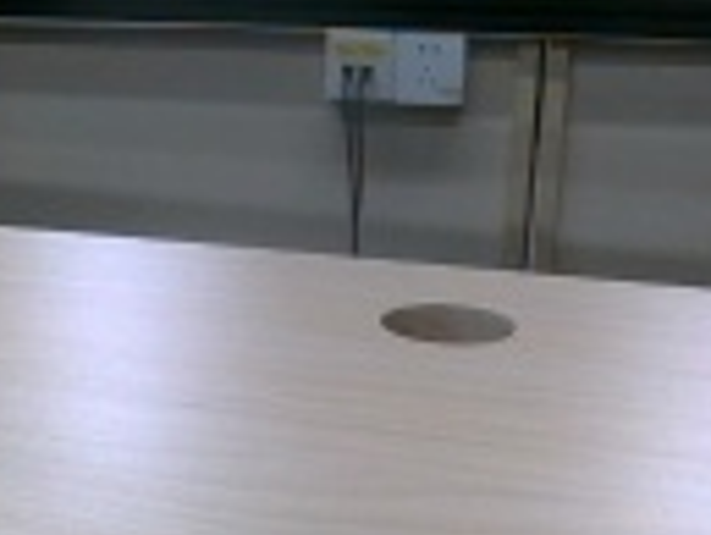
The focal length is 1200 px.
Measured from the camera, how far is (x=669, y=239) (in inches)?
58.81

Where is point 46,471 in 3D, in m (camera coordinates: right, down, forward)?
(-0.083, 0.055, 0.314)

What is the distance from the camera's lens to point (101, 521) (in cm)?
28.8

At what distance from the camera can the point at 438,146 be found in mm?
1508

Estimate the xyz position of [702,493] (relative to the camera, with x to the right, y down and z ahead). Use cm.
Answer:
(8.9, 5.9, 32.1)

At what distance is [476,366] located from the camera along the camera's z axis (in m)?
0.408

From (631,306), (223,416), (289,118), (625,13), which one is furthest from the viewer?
(289,118)

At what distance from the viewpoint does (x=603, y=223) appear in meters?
1.506

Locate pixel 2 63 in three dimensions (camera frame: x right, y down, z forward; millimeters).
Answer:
(-475, -274, 1579)

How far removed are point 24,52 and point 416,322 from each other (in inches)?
49.02

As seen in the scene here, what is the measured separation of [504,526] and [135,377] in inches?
5.64

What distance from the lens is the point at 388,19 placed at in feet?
4.098

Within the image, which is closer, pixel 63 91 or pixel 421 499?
pixel 421 499

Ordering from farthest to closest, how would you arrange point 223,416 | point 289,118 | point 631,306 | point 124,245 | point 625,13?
1. point 289,118
2. point 625,13
3. point 124,245
4. point 631,306
5. point 223,416

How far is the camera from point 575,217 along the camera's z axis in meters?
1.511

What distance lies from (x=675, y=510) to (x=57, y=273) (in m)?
0.291

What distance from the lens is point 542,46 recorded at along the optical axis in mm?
1454

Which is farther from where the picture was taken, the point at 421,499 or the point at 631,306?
the point at 631,306

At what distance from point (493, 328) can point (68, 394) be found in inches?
6.48

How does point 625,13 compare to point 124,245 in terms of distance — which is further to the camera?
point 625,13

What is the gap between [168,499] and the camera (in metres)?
0.301

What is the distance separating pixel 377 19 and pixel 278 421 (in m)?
0.957

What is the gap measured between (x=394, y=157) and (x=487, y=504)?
1.229 meters
